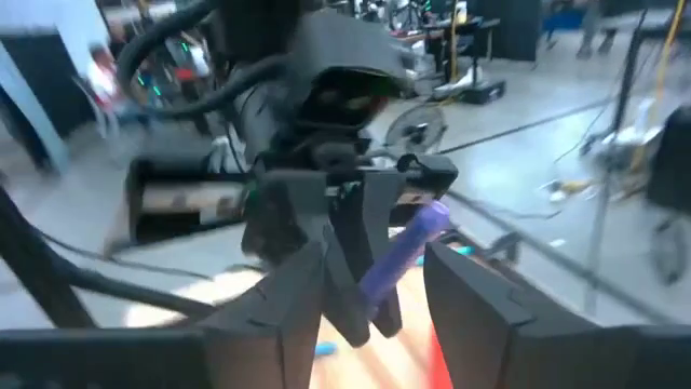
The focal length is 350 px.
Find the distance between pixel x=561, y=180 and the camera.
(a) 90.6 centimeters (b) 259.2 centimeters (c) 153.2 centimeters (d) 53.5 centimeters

(b)

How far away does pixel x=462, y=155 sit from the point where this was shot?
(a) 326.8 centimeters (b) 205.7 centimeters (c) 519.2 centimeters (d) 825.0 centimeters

(a)

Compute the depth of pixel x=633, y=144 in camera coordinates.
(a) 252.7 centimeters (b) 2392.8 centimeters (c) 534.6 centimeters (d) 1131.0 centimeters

(a)

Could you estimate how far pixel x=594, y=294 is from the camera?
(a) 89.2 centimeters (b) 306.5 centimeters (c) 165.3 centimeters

(c)

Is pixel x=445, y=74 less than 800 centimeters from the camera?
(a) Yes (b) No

(a)

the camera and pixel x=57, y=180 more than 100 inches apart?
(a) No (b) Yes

(b)

